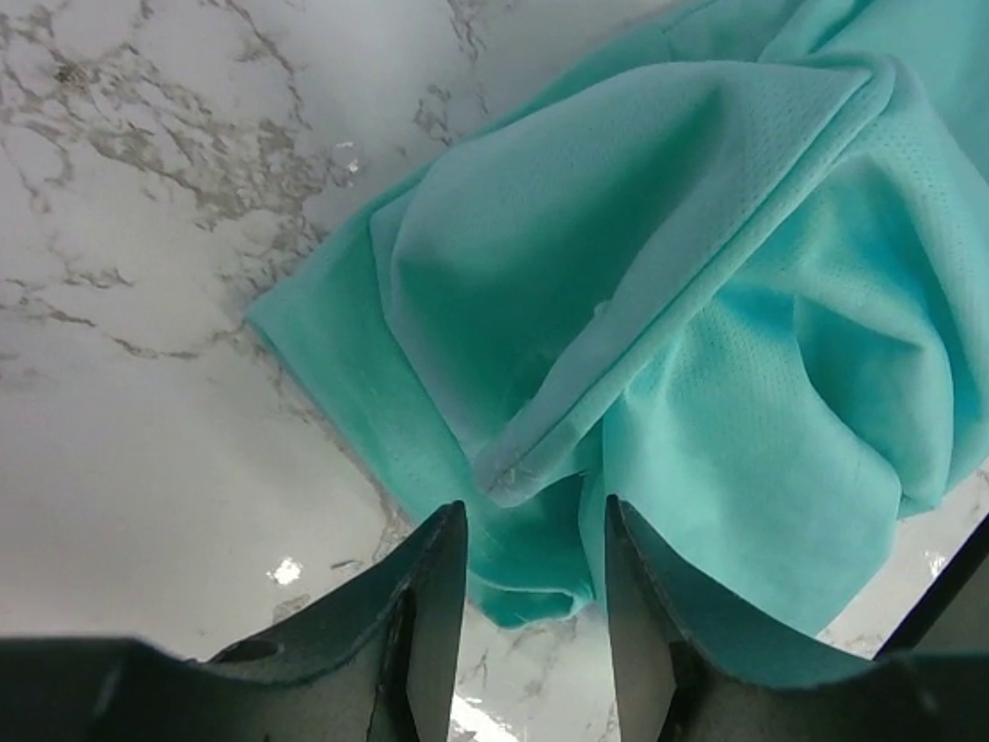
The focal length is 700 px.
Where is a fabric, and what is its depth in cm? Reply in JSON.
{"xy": [774, 363], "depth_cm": 16.3}
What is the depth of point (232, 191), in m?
0.16
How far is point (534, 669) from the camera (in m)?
0.26
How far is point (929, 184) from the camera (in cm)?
12.6
